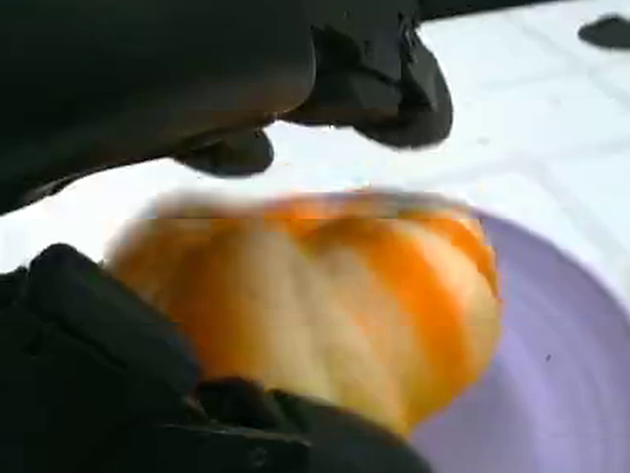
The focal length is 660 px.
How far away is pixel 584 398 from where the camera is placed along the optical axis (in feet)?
0.730

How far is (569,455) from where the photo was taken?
209 mm

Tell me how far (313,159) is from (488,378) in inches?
7.24

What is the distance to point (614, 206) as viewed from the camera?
0.327 metres

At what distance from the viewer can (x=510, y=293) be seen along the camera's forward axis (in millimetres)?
263

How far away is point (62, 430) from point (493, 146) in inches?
13.06

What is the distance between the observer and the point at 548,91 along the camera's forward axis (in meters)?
0.429

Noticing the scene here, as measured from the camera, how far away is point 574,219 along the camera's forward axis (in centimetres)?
32.1

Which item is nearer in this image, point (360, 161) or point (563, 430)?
point (563, 430)

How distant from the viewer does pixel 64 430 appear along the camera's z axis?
0.285ft

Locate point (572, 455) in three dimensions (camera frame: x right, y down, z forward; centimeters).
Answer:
(8.4, 7.2, 20.9)

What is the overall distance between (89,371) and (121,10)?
46 mm

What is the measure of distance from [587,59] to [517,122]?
10.7cm

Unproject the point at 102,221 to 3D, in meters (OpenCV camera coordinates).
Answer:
(-0.111, -0.008, 0.349)

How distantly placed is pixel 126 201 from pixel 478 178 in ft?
0.627

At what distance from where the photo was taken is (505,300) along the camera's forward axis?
262 millimetres

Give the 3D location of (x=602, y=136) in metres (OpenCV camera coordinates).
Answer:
(0.166, -0.058, 0.381)

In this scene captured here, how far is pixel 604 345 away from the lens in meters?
0.231

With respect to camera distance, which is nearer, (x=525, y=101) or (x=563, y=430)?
(x=563, y=430)

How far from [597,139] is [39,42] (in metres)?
0.368
